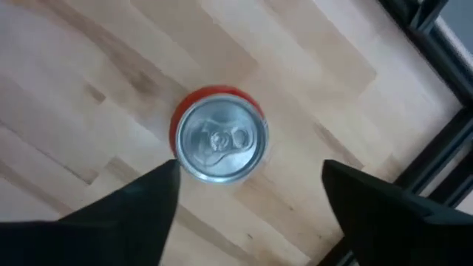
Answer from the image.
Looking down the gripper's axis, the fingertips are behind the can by 0.037 metres.
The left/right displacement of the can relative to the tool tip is 0.020 metres to the left.
